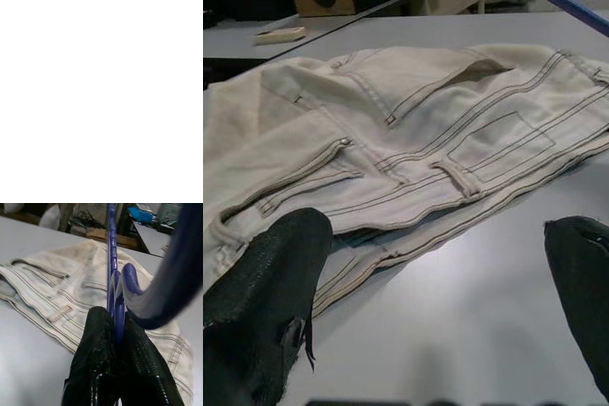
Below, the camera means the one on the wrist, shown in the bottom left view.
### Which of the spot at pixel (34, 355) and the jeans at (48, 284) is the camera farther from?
The farther one is the jeans at (48, 284).

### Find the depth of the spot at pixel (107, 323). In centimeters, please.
About 7.2 cm.

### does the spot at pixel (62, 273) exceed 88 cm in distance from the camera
nope

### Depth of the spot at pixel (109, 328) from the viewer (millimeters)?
It's about 71 mm away.

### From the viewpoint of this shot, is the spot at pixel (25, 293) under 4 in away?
nope

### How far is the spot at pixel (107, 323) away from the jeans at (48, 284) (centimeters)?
That's roughly 27.3 cm.

